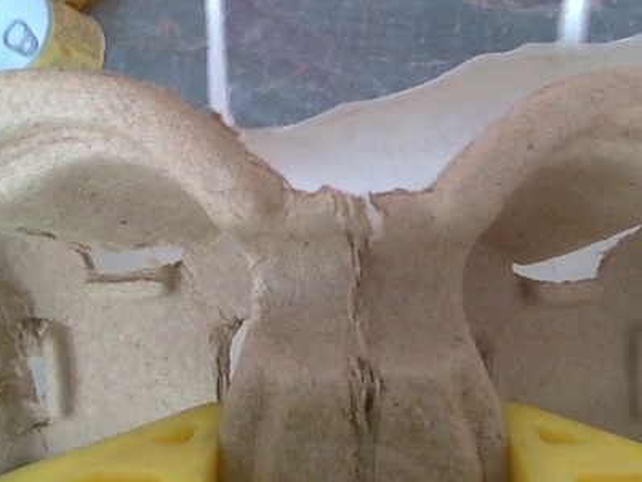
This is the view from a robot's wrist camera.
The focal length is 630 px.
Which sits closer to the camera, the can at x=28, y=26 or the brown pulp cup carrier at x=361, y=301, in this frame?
the brown pulp cup carrier
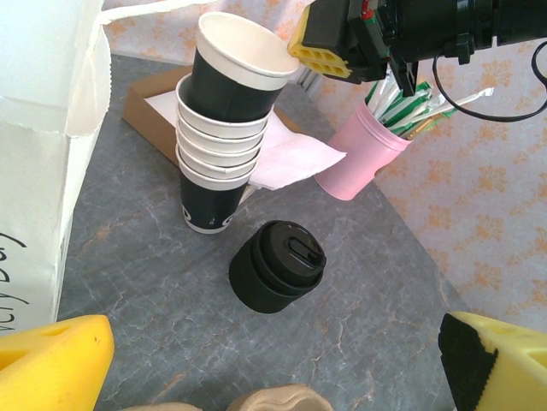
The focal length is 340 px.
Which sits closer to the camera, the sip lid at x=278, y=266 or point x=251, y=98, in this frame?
point x=251, y=98
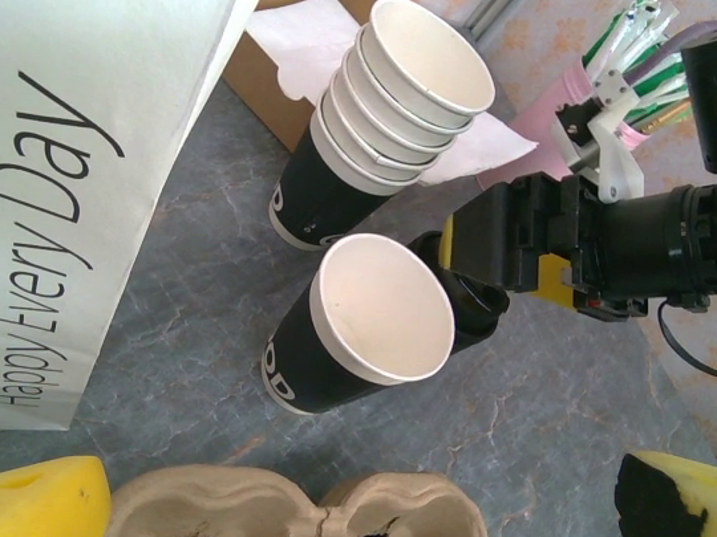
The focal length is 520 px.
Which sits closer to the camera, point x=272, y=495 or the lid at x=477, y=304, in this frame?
point x=272, y=495
